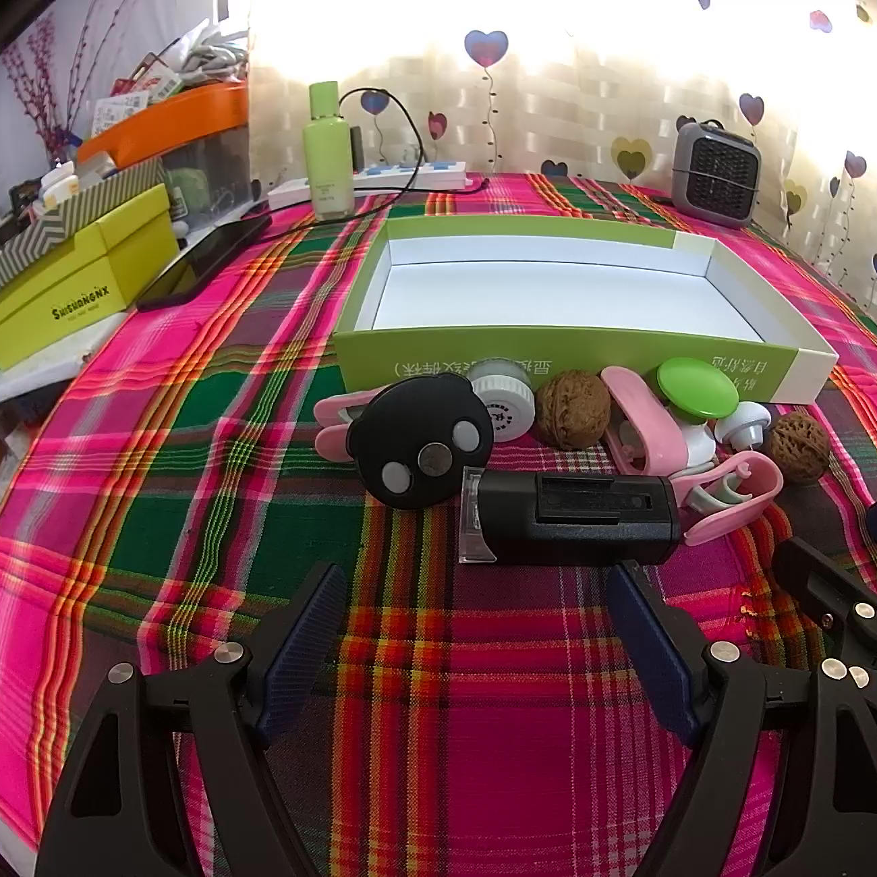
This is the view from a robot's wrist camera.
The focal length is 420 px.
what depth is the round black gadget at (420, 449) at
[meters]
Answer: approximately 0.126 meters
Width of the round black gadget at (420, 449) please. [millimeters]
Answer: approximately 46 millimeters
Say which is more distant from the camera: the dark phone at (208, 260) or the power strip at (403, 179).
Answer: the power strip
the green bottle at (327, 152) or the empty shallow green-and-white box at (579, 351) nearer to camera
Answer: the empty shallow green-and-white box
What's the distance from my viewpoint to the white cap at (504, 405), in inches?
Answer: approximately 5.6 inches
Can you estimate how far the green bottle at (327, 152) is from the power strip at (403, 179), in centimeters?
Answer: approximately 12.0 centimeters
